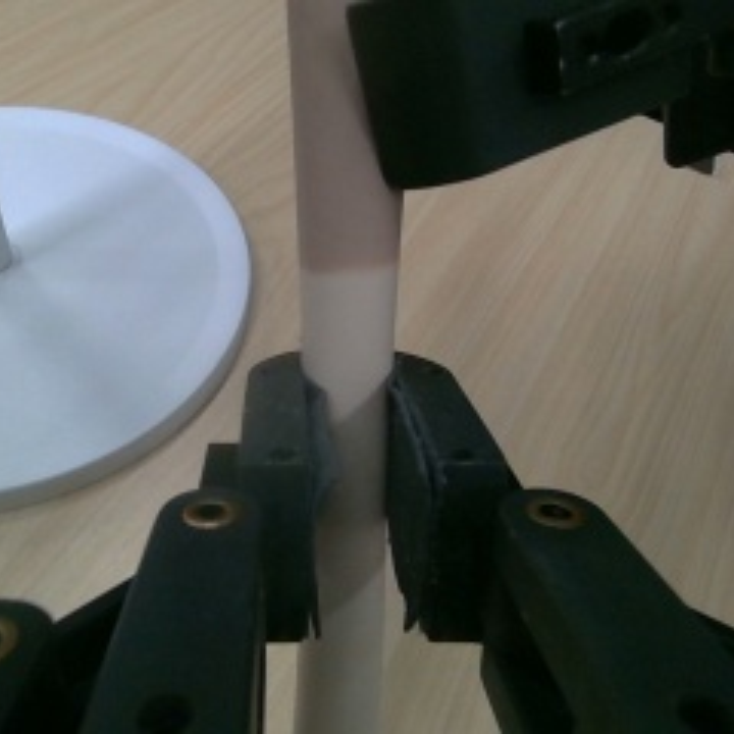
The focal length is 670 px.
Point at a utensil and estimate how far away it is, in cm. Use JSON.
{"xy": [350, 292], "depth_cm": 8.4}
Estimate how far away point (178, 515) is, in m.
0.070
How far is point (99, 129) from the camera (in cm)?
32.3
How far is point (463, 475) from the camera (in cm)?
7.4
